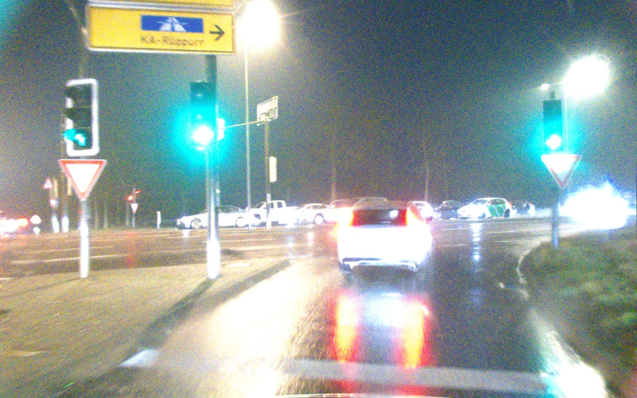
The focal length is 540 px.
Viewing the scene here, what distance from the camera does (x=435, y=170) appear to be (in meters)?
53.4

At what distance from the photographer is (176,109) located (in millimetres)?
9613

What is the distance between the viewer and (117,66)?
9297 millimetres

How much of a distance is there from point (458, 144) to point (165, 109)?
5780cm

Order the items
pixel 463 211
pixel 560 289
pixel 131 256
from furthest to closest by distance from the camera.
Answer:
pixel 463 211
pixel 131 256
pixel 560 289

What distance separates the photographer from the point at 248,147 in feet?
83.9

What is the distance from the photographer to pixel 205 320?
6.94 metres

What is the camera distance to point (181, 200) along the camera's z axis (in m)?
65.8

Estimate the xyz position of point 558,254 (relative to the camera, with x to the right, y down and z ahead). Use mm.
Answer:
(4953, 1177, 11313)

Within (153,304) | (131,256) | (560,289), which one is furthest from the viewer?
(131,256)

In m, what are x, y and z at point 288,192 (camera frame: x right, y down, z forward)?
(-3.84, -0.38, 58.51)

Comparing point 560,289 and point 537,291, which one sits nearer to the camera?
point 560,289

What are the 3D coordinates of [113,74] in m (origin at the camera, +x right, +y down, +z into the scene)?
(-3.63, -2.00, 9.25)

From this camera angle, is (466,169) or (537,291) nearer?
(537,291)

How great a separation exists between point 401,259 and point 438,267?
7.80ft

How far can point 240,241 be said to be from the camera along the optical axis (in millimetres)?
20085

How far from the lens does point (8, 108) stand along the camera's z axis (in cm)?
422

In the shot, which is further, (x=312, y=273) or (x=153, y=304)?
(x=312, y=273)

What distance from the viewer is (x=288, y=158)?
193ft

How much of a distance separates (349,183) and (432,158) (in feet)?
37.5

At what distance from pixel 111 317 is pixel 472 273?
7291 millimetres

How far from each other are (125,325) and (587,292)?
245 inches

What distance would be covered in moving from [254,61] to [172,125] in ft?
6.19
